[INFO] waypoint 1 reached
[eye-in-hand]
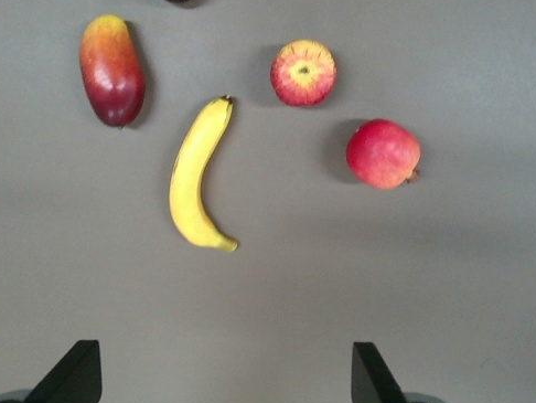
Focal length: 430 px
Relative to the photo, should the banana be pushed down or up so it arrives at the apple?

Up.

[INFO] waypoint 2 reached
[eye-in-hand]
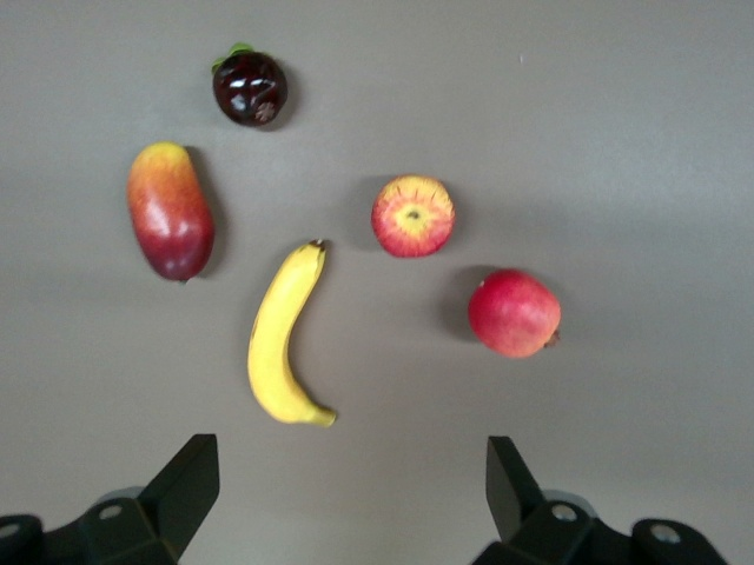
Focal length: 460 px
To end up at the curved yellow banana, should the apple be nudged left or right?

Left.

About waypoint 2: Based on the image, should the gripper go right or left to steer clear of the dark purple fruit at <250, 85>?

Right.

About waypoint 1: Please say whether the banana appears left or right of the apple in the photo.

Left.

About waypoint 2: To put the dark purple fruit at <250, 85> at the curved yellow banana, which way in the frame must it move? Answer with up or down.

Down.

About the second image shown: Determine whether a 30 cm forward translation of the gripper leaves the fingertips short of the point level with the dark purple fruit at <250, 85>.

No.

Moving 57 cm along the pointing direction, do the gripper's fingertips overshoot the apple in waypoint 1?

Yes.

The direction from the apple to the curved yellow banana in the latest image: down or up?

Down.

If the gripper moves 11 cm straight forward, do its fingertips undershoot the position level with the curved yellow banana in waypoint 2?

Yes.

